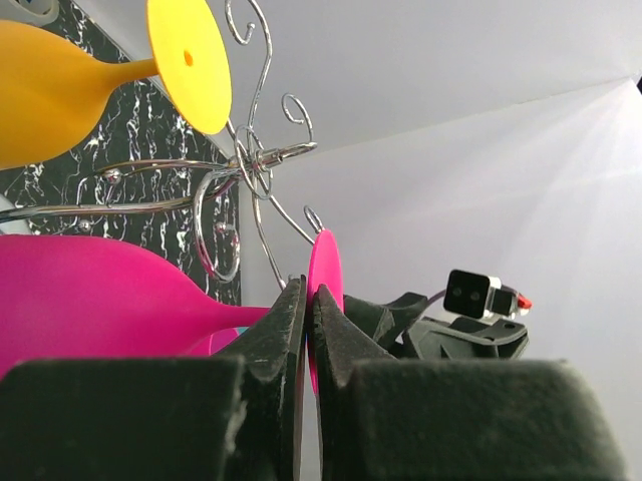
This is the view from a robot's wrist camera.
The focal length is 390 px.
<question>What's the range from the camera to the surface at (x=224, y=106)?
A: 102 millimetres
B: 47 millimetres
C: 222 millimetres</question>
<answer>C</answer>
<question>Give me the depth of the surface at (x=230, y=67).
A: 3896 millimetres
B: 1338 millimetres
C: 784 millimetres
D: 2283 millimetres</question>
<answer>C</answer>
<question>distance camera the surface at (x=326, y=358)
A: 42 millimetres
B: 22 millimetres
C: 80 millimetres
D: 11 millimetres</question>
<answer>C</answer>
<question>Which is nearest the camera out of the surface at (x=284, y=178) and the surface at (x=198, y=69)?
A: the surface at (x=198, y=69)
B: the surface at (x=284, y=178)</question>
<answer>A</answer>
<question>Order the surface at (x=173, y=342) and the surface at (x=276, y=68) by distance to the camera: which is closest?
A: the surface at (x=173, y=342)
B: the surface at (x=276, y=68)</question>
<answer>A</answer>
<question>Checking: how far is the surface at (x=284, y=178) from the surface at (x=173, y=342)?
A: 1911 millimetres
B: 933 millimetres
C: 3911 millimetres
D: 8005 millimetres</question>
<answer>B</answer>
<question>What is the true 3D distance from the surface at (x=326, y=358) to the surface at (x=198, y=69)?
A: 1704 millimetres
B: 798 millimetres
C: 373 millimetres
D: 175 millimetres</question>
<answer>D</answer>
